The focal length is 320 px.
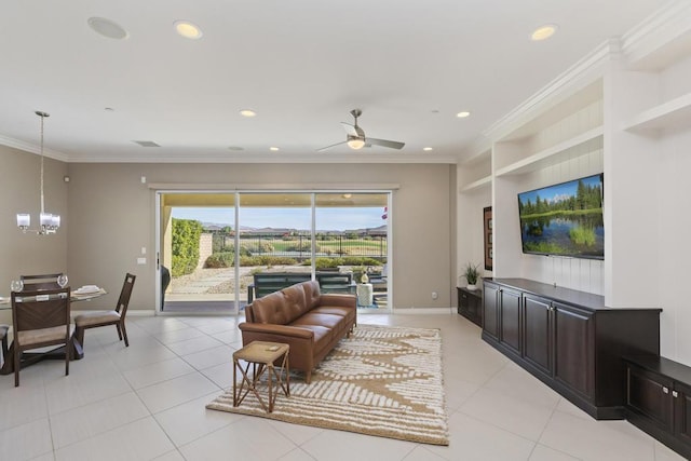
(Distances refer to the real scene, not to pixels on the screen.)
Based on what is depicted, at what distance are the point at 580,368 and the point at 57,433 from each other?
436 cm

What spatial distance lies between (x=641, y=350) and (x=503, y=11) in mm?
2916

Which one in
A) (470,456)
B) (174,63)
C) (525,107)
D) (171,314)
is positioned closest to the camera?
(470,456)

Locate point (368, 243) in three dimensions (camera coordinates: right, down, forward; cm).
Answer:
(47, 26, 643)

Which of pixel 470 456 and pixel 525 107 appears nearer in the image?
pixel 470 456

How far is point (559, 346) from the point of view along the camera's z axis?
10.2 ft

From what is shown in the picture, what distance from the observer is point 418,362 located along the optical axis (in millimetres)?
3846

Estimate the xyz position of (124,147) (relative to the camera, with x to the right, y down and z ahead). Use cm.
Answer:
(-385, -145, 555)

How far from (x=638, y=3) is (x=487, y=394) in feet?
10.9

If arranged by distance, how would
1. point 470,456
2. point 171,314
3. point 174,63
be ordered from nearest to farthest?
point 470,456
point 174,63
point 171,314

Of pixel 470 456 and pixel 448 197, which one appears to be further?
pixel 448 197

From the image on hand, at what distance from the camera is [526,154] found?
4613 millimetres

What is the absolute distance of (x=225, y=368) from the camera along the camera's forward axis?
146 inches

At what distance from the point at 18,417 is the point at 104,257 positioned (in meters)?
4.01

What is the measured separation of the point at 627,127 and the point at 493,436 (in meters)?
2.71

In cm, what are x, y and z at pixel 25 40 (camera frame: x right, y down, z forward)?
(-252, -149, 250)

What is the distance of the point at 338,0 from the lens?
209 centimetres

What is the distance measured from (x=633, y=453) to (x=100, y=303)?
7742 millimetres

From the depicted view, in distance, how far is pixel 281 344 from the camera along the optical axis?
3133 millimetres

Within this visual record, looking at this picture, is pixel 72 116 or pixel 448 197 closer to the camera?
pixel 72 116

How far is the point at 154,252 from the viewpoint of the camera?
6.20 meters

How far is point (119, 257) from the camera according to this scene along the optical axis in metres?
6.14

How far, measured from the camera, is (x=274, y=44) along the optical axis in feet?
8.47
